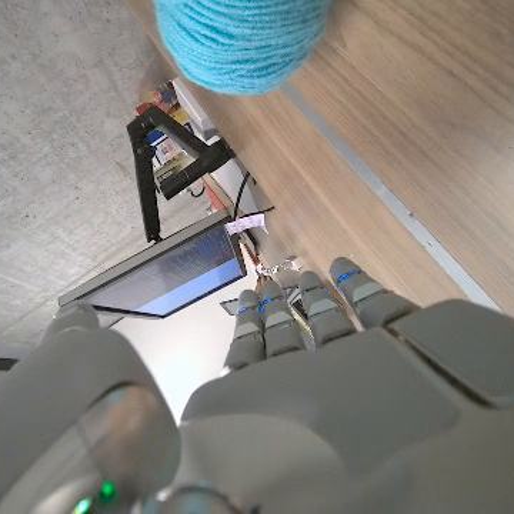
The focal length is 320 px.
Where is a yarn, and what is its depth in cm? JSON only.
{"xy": [237, 42], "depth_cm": 17.5}
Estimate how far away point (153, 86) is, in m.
1.10
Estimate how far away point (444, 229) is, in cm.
22.8
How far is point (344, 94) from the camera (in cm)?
24.8
